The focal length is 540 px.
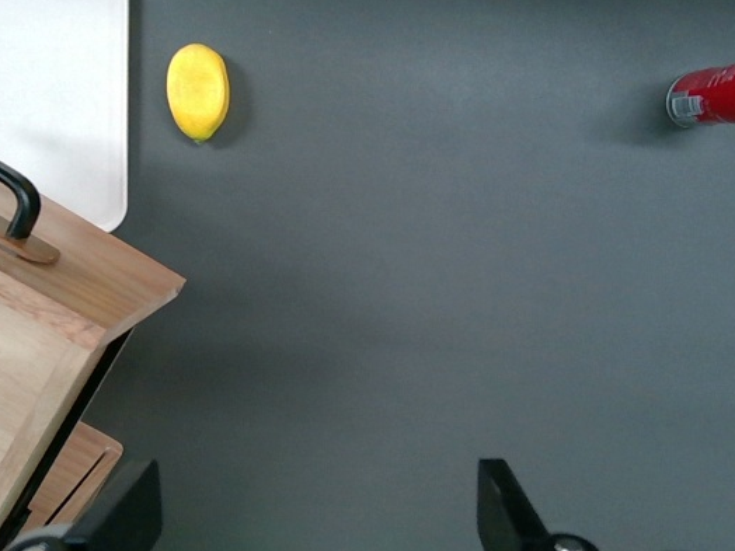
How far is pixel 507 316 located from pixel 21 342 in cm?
45.6

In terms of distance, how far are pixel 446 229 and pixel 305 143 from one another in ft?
0.56

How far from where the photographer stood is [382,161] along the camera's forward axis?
1.806ft

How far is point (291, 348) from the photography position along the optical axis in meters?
0.59

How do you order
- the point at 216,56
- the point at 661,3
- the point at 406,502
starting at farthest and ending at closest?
the point at 406,502, the point at 661,3, the point at 216,56

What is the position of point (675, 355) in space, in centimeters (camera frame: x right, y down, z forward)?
(34.5, 9.0, 61.5)

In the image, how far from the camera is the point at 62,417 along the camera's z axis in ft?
1.06

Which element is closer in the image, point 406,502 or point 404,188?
point 404,188

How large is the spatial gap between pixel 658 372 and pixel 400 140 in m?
0.39

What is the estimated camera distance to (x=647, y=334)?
607mm

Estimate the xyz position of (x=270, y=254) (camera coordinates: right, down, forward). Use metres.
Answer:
(-0.103, -0.022, 0.566)

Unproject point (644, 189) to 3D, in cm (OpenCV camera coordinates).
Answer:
(28.8, -8.9, 57.1)

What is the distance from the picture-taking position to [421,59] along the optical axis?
531 millimetres

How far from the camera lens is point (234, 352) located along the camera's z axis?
23.14 inches

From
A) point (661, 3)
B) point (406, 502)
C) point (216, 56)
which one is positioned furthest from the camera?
point (406, 502)

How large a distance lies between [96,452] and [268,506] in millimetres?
205

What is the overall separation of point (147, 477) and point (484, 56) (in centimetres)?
50.9

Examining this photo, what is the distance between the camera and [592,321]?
1.970ft

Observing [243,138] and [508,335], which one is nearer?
[243,138]

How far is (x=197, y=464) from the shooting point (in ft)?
2.02

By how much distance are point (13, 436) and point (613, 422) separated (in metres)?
0.59

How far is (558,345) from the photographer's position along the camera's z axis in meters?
0.60
